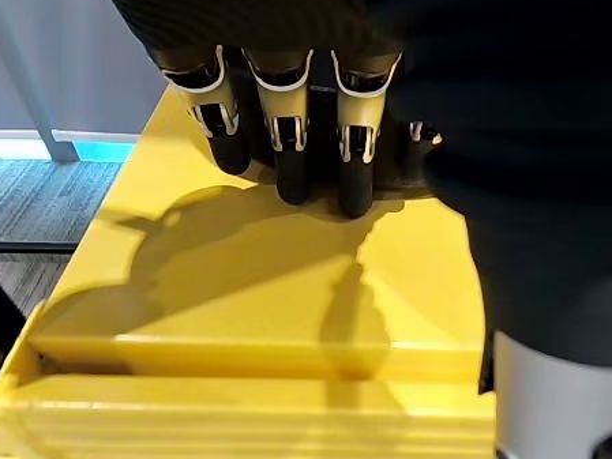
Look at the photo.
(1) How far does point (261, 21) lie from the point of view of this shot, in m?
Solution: 0.089 meters
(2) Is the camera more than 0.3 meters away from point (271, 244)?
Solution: no
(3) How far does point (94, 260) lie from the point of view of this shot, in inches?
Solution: 6.0 inches
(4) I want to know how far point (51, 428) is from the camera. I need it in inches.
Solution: 5.1 inches
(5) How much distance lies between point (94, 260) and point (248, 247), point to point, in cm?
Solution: 5.4 centimeters
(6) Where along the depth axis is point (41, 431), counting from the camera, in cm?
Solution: 12.9 centimeters
